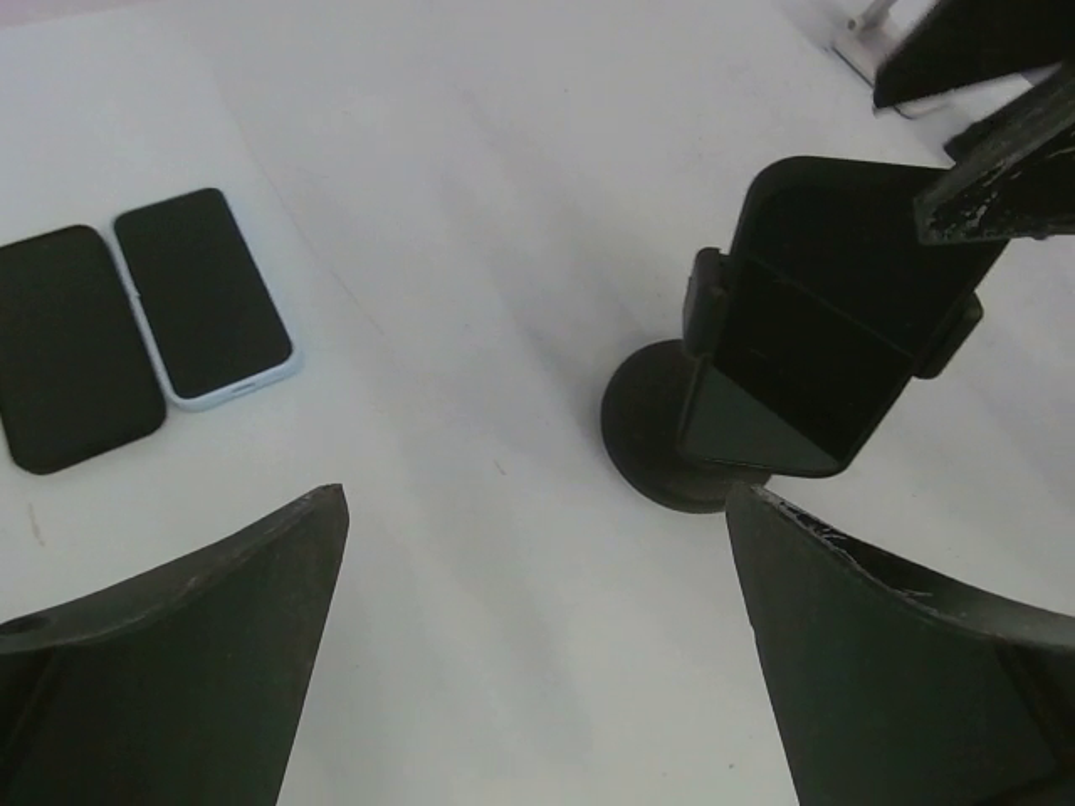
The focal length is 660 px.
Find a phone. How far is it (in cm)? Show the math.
Location: (219, 340)
Edge pixels: (140, 321), (259, 274)
Apparent size = √((259 - 140)² + (321 - 274)²) = 128 px
Real size ≈ 7.1 cm
Depth = focal length × real size / apparent size = 660 × 7.1 / 128 = 36.6 cm
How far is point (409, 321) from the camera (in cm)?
41.3
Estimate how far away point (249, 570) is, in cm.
10.1
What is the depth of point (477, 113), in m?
0.500
